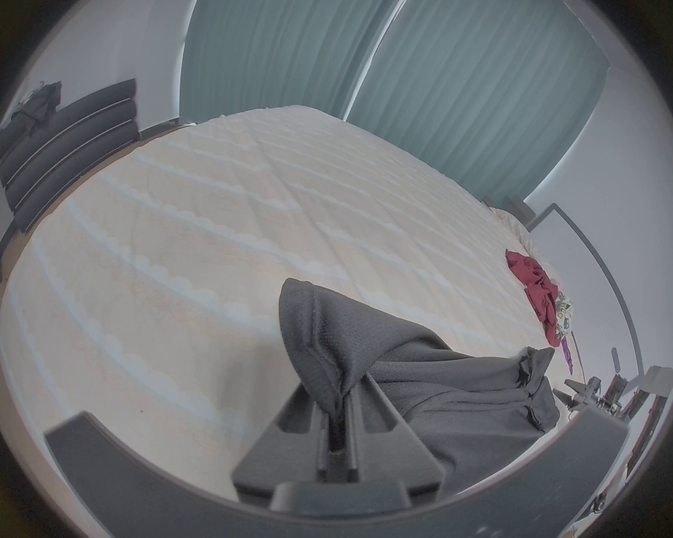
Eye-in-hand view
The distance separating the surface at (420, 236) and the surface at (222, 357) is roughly 13.8 inches.
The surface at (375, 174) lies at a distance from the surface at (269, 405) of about 20.1 inches.
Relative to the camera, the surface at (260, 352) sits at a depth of 5.0 inches.
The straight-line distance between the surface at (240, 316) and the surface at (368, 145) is 31.1 inches.
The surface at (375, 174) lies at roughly 17.6 inches from the camera.
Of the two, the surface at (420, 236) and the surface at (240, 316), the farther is the surface at (420, 236).
